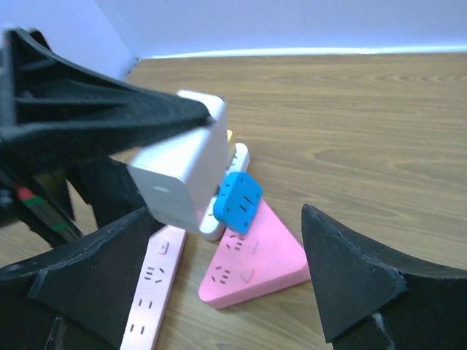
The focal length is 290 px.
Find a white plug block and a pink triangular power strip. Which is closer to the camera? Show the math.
White plug block: pixel (177, 173), depth ≈ 12.7 cm
Pink triangular power strip: pixel (255, 264), depth ≈ 32.2 cm
Depths: 12.7 < 32.2
Answer: white plug block
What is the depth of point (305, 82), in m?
0.519
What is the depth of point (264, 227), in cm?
34.4
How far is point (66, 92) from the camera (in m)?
0.141
